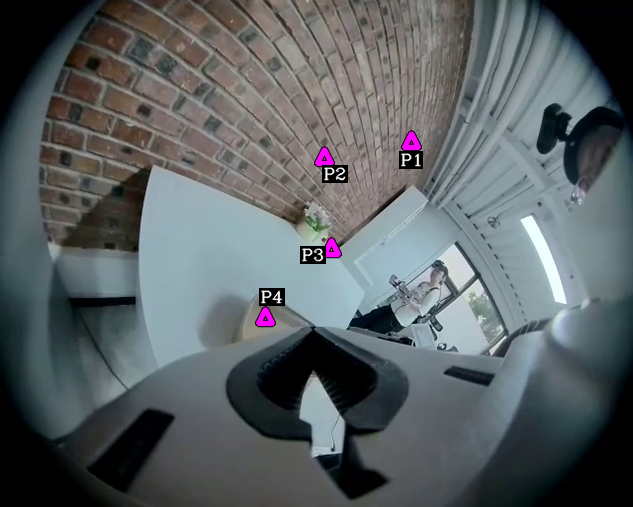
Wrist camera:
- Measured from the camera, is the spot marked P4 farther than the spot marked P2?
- no
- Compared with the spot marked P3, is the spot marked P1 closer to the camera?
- yes
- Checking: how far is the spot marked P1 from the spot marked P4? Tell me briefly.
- approx 1326 mm
